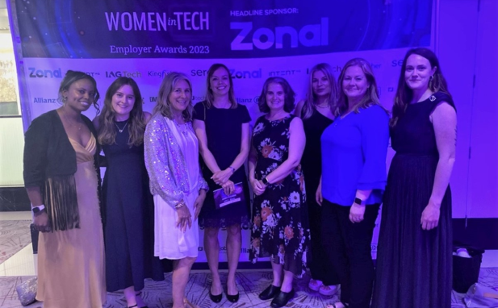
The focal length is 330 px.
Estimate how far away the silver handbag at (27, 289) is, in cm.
257.8
